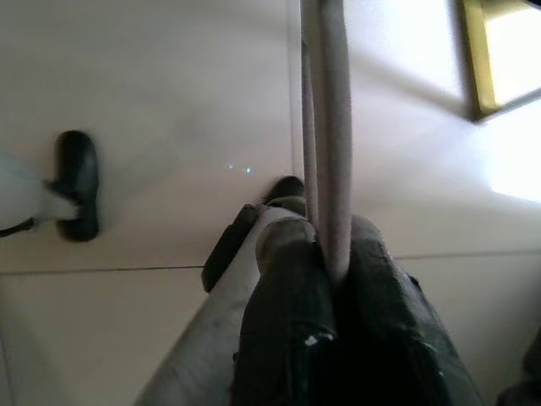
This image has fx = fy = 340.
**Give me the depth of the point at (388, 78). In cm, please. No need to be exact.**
58 cm.

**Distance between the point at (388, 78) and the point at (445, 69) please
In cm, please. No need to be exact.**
10 cm.

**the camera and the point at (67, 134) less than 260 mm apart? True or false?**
False.

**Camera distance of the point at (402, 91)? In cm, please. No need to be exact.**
59 cm.

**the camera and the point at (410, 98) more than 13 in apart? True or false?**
True.

